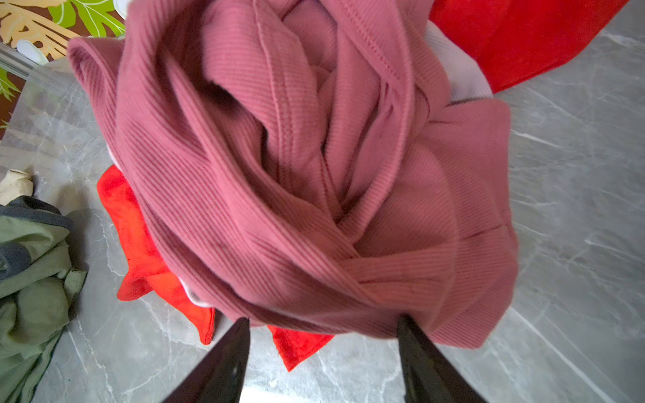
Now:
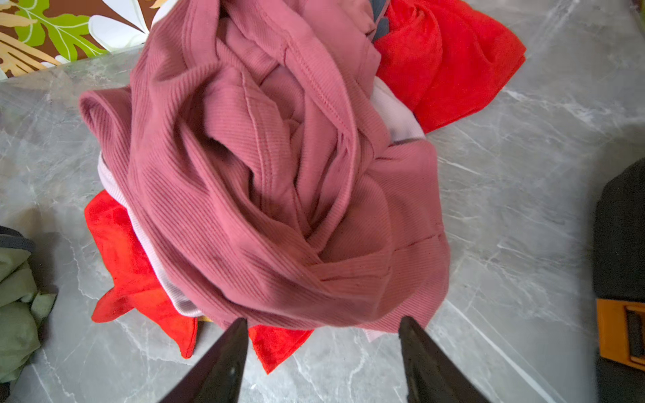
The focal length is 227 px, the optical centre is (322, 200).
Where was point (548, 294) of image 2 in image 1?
out of view
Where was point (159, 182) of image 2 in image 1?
[144, 143]
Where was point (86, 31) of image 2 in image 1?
[111, 8]
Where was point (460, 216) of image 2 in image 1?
[532, 201]
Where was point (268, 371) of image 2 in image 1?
[289, 368]
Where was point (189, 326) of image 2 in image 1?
[206, 313]
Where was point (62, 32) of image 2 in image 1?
[90, 9]
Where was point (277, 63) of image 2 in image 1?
out of view
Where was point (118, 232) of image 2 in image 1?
[131, 210]
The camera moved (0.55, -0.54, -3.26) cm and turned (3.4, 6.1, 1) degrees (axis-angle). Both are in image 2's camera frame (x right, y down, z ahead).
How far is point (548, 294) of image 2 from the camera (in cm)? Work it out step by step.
In image 1: out of view, so can't triangulate
Estimated depth ≈ 18.6 cm
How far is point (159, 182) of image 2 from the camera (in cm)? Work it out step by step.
In image 1: (144, 143)
Lens distortion: small
Corrected for the turn = (144, 143) rotated by (-3.4, -6.1, -1) degrees = (103, 156)
Shift in x = 103 − 159 = -56 px
Pixels from centre = 103 − 322 = -219 px
Depth = (focal length × move right − pixels from centre × move ahead) ÷ shift = (227 × 0.55 − (-219) × (-3.26)) ÷ (-56) = (124.85 − 713.94) ÷ (-56) = -589.09 ÷ (-56) = 10.5 cm
